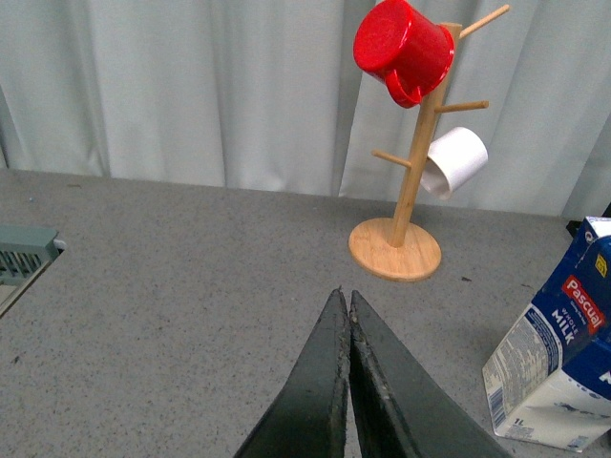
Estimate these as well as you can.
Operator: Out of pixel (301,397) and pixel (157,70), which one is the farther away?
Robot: Pixel (157,70).
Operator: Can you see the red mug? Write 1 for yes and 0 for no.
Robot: 1
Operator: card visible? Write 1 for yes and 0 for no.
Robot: 0
